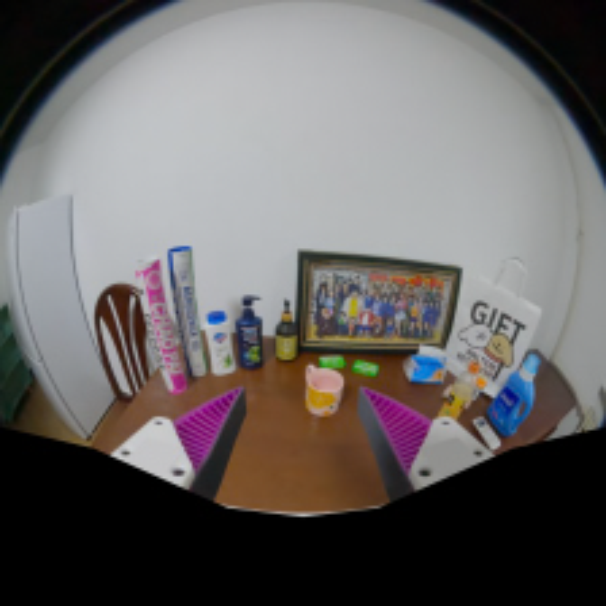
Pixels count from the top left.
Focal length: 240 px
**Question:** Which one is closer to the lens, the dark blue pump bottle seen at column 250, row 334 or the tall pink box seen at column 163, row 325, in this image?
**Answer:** Going with the tall pink box.

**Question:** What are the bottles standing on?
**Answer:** They are standing on a brown wooden table.

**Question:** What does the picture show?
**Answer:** A two-jawed gripper faces a table holding a pink mug, various bottles, tall tubes or boxes, a framed group photo and a white gift bag.

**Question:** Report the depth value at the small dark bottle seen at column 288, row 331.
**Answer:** 749 mm or so.

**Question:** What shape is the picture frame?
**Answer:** Rectangular

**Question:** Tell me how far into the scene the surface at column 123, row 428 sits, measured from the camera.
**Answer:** Maybe 420 mm.

